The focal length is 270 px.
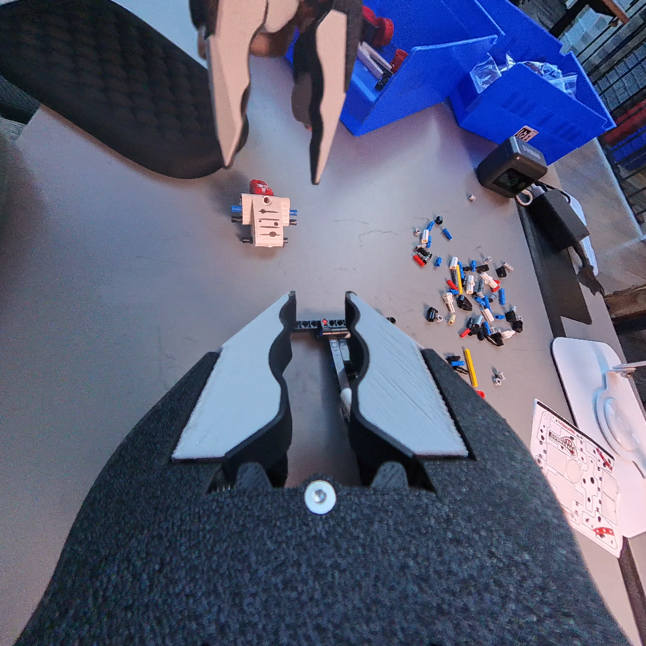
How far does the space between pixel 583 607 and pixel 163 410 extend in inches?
3.61

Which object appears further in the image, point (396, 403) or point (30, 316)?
point (30, 316)

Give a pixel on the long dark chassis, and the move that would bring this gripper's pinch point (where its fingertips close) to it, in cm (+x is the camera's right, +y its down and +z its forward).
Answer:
[336,352], offset (1.1, 3.8, 6.8)

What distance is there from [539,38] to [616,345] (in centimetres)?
58.4

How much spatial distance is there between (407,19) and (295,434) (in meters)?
0.635

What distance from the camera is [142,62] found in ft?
0.750

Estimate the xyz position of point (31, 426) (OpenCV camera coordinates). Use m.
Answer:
(-0.157, 0.056, 0.146)

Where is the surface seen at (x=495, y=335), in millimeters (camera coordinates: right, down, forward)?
(200, 14, 314)

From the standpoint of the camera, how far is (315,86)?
20.1 cm

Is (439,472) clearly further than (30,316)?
No

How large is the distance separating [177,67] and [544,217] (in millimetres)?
556

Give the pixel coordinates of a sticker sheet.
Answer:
(576, 472)

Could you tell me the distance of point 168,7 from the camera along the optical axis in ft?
0.946

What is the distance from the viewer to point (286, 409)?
7.5 centimetres

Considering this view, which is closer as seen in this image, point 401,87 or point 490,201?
point 401,87

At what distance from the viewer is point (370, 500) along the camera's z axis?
51mm

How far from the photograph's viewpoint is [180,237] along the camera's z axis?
0.213 metres

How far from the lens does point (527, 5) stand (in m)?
3.214

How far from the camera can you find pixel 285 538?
0.046 metres
